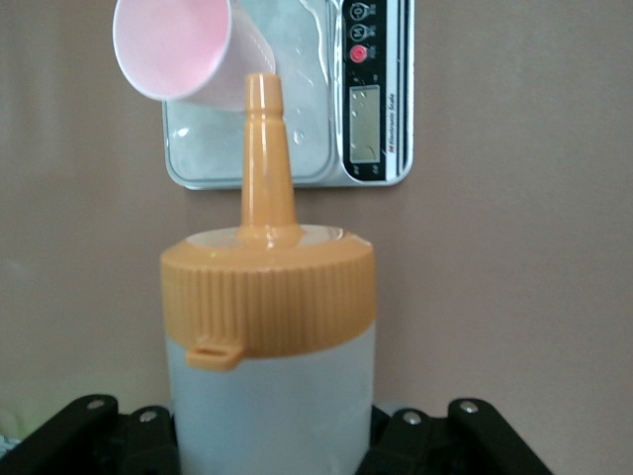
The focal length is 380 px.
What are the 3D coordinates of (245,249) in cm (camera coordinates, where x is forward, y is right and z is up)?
(8.6, -1.6, -0.2)

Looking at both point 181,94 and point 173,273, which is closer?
point 173,273

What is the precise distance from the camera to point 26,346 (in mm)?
454

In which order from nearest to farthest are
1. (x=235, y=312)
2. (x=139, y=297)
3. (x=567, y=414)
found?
1. (x=235, y=312)
2. (x=567, y=414)
3. (x=139, y=297)

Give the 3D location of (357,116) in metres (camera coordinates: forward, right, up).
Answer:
(0.281, 0.028, 0.090)

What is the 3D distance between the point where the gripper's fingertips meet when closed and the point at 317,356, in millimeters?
82

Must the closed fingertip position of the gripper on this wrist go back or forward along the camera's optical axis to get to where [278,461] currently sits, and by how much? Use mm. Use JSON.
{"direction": "back", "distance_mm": 71}

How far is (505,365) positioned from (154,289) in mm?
326

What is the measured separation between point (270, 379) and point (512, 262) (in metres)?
0.250

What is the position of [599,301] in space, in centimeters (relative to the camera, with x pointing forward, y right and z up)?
(26.9, 19.9, -4.4)

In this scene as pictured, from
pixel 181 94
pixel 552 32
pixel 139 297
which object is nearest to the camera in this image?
pixel 181 94

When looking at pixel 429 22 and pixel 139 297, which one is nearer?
pixel 429 22

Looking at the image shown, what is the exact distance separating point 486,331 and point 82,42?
0.452 metres

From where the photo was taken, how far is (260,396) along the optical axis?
0.088 metres

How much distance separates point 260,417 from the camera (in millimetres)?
89

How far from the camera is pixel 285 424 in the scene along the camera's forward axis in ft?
0.296

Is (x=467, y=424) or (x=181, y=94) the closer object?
(x=467, y=424)

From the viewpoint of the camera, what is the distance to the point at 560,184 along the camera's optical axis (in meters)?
0.266

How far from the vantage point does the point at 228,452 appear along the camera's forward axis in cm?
9.2

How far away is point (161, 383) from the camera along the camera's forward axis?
1.307ft

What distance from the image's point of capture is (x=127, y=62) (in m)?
0.218

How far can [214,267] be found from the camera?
0.081m

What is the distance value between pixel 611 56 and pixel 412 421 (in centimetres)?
27.5

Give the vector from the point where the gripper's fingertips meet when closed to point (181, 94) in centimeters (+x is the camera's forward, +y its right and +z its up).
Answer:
(4.5, -6.4, 13.9)

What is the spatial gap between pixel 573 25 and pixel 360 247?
0.685 ft

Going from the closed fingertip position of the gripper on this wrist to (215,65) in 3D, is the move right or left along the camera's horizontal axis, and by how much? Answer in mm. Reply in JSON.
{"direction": "left", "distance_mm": 44}
